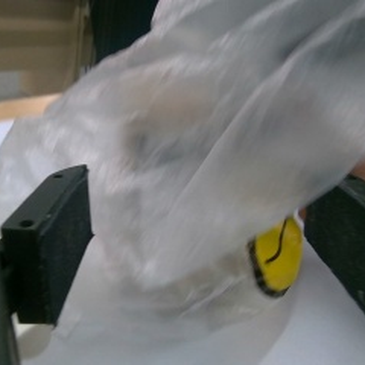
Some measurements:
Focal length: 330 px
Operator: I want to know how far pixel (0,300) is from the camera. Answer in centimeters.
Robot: About 5.4 cm
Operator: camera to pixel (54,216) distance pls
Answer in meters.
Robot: About 0.073 m
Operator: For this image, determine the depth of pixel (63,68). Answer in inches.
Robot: About 68.5 in
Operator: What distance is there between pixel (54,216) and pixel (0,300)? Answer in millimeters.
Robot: About 23 mm
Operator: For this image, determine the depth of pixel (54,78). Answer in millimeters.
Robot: About 1811 mm
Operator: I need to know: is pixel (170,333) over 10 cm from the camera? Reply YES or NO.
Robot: YES
